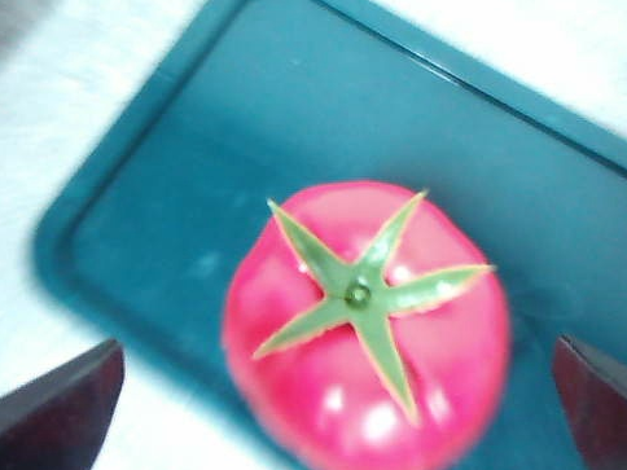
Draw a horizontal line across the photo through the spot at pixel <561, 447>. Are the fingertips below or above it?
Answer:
Above
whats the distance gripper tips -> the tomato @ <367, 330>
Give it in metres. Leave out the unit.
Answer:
0.012
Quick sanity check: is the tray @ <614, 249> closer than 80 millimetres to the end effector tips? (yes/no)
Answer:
No
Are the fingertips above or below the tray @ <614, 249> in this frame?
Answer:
Below
